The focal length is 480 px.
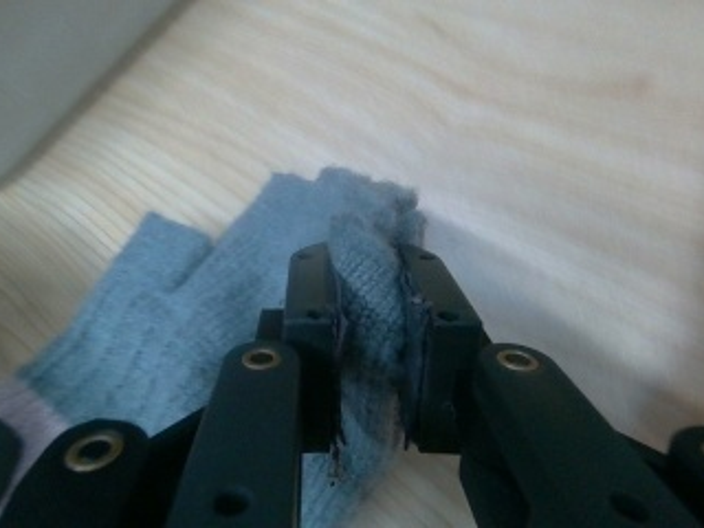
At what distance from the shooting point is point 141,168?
217mm

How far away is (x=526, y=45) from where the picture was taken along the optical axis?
0.647 feet

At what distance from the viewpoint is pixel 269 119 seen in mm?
212

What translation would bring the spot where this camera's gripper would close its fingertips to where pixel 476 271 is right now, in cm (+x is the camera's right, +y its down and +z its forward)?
(4.1, -0.4, 4.8)

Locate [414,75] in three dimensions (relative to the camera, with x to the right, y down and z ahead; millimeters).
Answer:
(26, -79, 204)

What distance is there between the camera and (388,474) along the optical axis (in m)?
0.140

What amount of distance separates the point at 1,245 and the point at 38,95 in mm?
76

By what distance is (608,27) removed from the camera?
0.192 metres

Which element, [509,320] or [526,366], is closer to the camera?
[526,366]

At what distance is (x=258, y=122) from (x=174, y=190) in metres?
0.048

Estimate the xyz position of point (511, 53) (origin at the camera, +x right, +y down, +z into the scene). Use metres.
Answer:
(0.064, -0.085, 0.197)

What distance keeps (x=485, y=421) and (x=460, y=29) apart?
0.188m

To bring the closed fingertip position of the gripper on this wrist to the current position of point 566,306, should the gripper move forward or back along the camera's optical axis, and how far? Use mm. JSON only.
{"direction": "forward", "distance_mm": 37}

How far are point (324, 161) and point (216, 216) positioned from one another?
0.050 meters

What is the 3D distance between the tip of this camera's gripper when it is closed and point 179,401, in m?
0.052

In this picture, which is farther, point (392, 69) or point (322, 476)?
point (392, 69)

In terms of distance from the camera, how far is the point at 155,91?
24.0cm

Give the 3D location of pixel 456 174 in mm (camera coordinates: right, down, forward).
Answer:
(38, -33, 178)

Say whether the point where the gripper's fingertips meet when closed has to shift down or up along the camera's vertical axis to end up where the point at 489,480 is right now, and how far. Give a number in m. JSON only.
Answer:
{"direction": "down", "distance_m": 0.024}

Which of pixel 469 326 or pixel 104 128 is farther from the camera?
pixel 104 128

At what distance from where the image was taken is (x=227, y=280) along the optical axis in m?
0.128

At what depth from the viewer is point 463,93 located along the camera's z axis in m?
0.194

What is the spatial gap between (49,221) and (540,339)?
0.710 feet

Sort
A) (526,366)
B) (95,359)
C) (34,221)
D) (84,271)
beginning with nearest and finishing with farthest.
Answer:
(526,366) → (95,359) → (84,271) → (34,221)

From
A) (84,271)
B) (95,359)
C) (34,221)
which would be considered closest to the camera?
(95,359)

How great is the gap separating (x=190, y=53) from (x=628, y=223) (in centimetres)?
21.7

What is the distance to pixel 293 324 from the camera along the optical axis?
0.074m
